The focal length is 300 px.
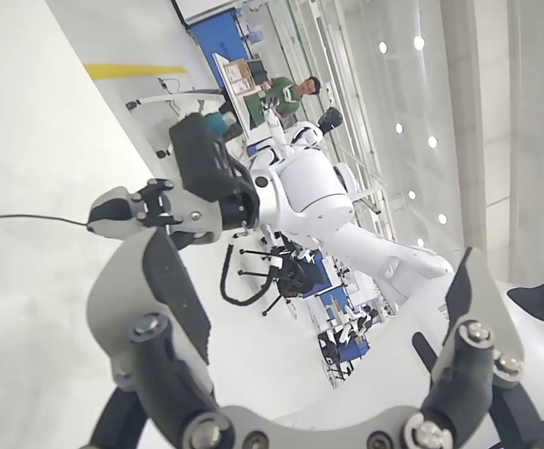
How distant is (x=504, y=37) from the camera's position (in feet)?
10.300

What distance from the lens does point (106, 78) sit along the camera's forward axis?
93.84 inches

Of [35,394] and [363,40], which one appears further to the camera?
[363,40]

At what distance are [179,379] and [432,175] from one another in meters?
6.340

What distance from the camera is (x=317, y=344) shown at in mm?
5169

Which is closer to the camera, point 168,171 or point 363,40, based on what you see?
point 168,171

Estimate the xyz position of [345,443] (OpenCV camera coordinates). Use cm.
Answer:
(1.4, 4.3, 5.4)

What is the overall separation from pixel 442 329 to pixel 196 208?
34.5 cm

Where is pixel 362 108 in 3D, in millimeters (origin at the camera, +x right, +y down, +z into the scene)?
(1796, -2332, 5825)

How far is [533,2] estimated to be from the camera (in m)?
2.652

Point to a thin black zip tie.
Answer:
(33, 216)

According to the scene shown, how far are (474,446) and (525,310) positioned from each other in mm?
189

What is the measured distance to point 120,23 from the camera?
9.857 ft

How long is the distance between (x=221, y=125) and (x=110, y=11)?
3.548 m

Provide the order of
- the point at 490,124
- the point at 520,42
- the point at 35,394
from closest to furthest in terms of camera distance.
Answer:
1. the point at 35,394
2. the point at 520,42
3. the point at 490,124

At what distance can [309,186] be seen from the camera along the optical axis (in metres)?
0.357

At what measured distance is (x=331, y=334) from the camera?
5.095 m

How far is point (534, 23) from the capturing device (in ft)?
8.963
